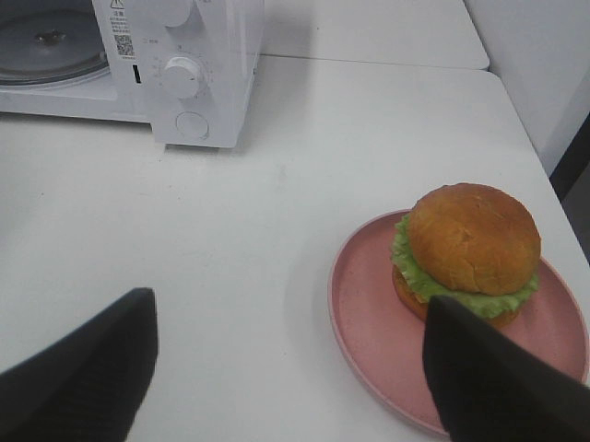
The distance between the lens and the microwave at x=215, y=63 is 44.0 centimeters.
As for the pink plate at x=354, y=308 and the burger at x=471, y=250, the farther away is the pink plate.
Between point x=91, y=409 and point x=175, y=142, the one that comes first in depth is point x=91, y=409.
Relative to the camera, point x=241, y=420 sits at a depth of 33.0 centimeters.
Point x=300, y=203 is more remote from the camera than point x=108, y=409 by 38.9 centimeters.
The camera is separated from point x=354, y=394 by 34.4 centimeters.
The camera sees point x=385, y=122 at a depth of 57.8 centimeters.
